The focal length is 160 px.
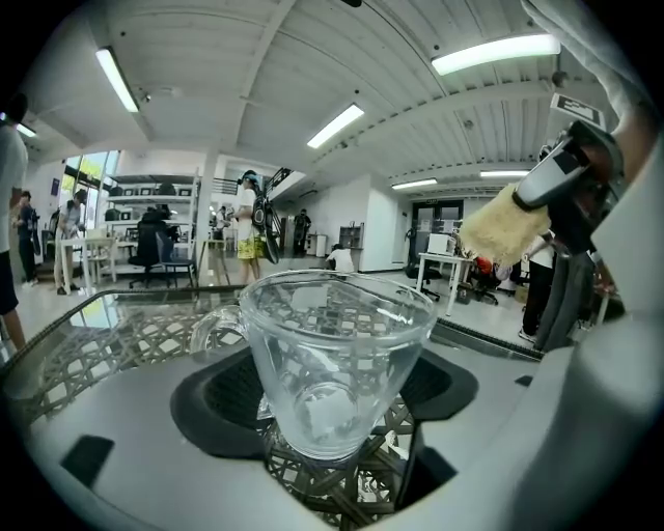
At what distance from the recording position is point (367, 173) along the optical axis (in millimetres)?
3779

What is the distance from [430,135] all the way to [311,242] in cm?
434.6

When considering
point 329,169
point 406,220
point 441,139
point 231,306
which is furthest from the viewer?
point 406,220

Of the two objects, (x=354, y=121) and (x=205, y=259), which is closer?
(x=354, y=121)

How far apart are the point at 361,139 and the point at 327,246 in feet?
10.762

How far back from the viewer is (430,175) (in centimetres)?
317.8

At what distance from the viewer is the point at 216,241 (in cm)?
161.4

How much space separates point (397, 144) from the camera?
8.086ft

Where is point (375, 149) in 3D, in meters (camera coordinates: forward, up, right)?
(2.757, 2.419, 0.868)

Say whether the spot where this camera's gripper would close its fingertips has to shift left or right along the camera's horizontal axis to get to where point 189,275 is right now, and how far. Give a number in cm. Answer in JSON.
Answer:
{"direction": "left", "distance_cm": 187.2}

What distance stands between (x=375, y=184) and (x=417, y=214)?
2334 millimetres

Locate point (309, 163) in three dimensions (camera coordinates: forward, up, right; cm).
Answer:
(361.6, 267.4, -61.1)

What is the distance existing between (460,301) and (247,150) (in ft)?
17.195

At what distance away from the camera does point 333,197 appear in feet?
15.712

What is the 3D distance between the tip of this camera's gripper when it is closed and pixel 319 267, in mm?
4176

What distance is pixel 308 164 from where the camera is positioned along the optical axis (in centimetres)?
359.6

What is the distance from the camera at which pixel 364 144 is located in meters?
2.406

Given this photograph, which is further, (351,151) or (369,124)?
(351,151)

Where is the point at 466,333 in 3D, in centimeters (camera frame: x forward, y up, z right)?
(20.3, -11.3, 22.3)

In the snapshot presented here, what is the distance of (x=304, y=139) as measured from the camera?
8.547 ft

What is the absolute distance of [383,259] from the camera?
459.5 cm

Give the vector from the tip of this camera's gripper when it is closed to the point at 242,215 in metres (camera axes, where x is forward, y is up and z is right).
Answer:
(1.506, 0.643, -1.059)

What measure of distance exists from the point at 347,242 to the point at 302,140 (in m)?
2.780

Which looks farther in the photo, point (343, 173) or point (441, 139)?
point (343, 173)

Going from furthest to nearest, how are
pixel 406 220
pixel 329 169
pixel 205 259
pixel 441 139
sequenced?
pixel 406 220 → pixel 329 169 → pixel 205 259 → pixel 441 139

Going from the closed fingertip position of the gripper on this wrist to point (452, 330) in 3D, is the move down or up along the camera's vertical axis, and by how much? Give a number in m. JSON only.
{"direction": "down", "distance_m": 0.057}

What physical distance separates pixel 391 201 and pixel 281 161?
326.7 centimetres
